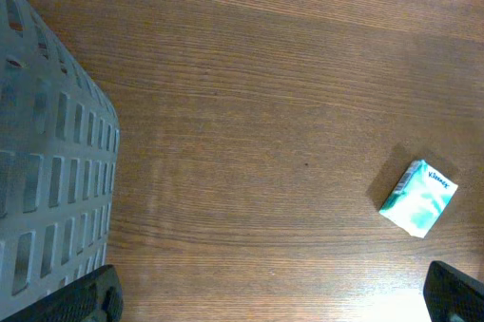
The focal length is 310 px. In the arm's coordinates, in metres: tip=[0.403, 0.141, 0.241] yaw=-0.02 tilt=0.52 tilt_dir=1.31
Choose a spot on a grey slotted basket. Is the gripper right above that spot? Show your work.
Grey slotted basket: pixel (44, 126)
Spot straight below the gripper: (243, 211)
Error right in the picture ≈ -0.103 m
Error up in the picture ≈ 0.057 m
Picture right, in the arm's axes = (cos(yaw), sin(yaw)) = (cos(-0.02), sin(-0.02)) = (1.000, -0.020)
Picture up, in the arm's axes = (-sin(yaw), cos(yaw)) = (0.020, 1.000)
Move = error right × picture right + error up × picture up = -0.103 × (1.000, -0.020) + 0.057 × (0.020, 1.000) = (-0.102, 0.059) m
Target = tip + move = (0.403, 0.141) + (-0.102, 0.059) = (0.301, 0.200) m
Length of the move = √((-0.102)² + 0.059²) = 0.118 m
Lined up (within 0.02 m)? 0.118 ≥ 0.02, so no
